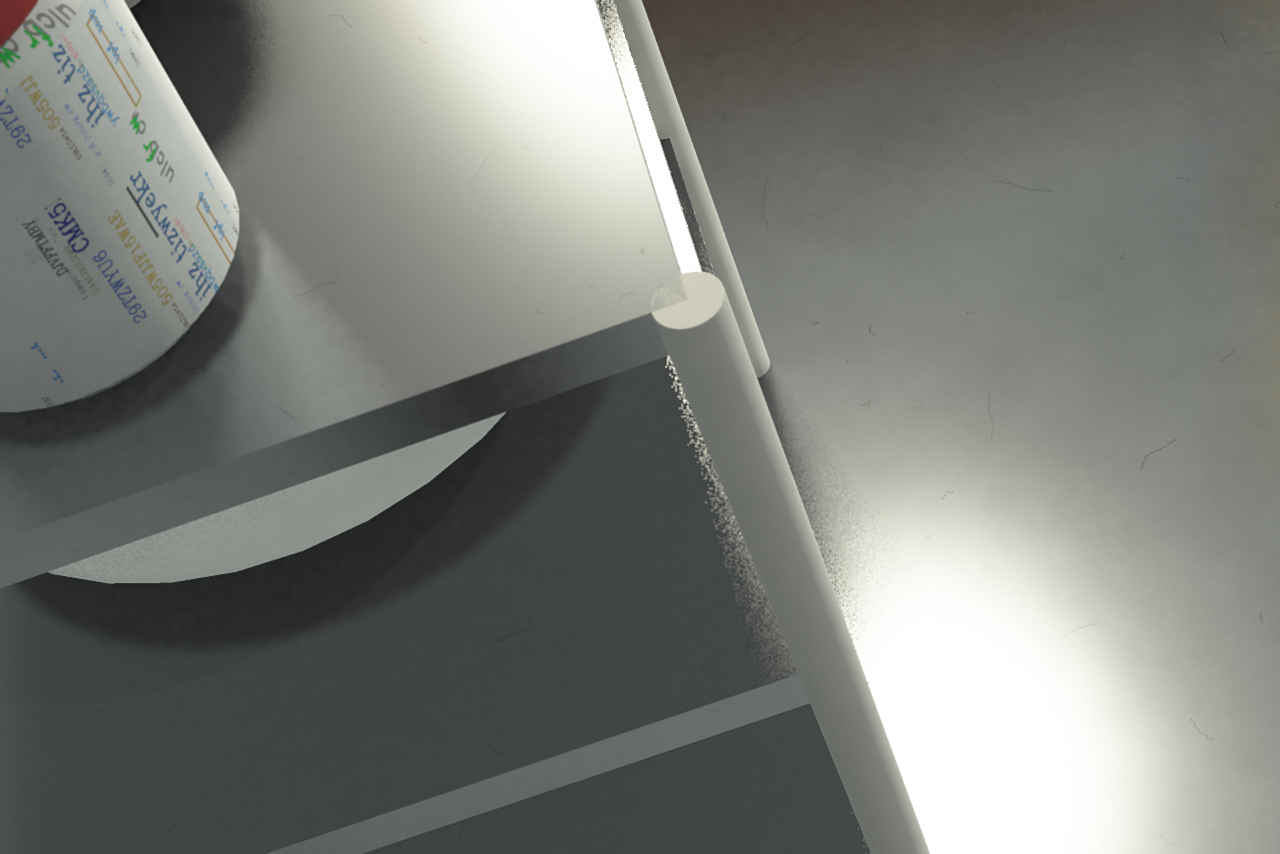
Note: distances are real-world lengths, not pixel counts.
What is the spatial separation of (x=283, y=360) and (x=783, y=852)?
0.28 m

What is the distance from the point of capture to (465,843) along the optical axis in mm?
720

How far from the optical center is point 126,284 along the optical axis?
469 mm

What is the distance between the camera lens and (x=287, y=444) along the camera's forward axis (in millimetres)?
466

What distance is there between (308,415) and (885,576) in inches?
19.26

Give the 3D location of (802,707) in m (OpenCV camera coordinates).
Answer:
(0.051, 0.088, 0.717)

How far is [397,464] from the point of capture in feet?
2.04

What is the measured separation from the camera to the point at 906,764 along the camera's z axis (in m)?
0.87

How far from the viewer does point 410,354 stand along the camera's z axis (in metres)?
0.47

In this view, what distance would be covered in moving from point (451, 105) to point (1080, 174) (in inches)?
22.43

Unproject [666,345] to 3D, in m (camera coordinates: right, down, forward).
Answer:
(0.005, -0.016, 0.464)

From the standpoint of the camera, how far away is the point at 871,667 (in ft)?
2.95

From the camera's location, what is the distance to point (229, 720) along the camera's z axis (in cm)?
60.0

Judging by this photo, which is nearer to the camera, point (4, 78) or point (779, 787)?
point (4, 78)

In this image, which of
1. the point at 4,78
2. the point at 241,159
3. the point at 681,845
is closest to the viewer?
the point at 4,78

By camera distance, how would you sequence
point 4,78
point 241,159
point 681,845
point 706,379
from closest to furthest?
point 4,78 < point 706,379 < point 241,159 < point 681,845

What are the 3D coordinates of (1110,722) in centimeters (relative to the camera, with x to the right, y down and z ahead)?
(17.5, 11.0, 85.5)

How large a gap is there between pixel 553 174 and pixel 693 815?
0.901ft

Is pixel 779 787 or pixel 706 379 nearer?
pixel 706 379

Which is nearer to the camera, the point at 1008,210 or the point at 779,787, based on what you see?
the point at 779,787

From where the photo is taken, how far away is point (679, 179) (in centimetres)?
88.1

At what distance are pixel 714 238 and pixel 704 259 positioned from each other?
0.09 metres

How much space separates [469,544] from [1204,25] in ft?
1.94
